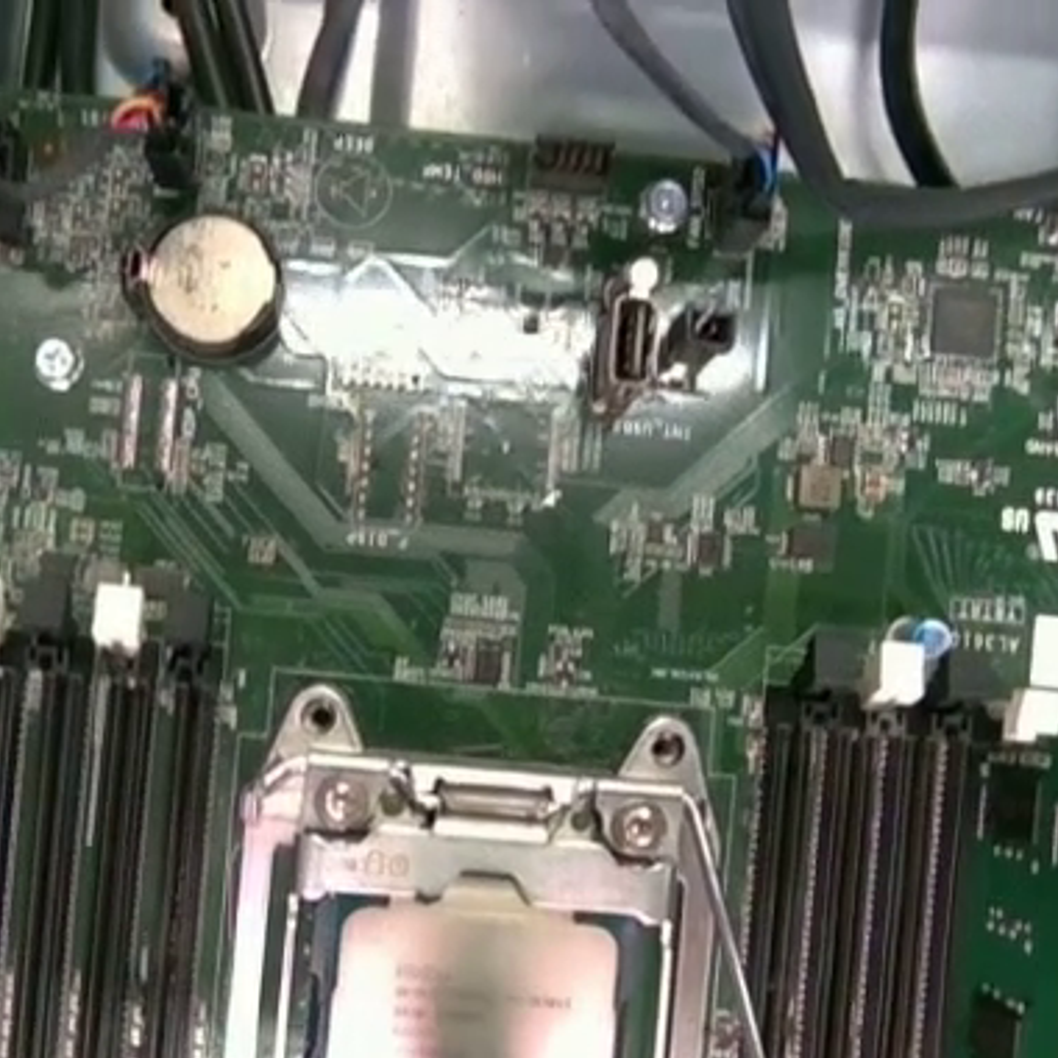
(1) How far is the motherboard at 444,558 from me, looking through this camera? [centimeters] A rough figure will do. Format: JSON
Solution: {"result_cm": 18}
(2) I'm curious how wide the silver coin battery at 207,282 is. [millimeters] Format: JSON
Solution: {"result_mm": 24}
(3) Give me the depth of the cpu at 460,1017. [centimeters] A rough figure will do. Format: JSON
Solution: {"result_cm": 17}
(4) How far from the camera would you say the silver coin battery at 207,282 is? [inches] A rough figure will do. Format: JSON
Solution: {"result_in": 7}
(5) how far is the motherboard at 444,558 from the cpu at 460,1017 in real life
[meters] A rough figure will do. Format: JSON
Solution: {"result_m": 0.07}
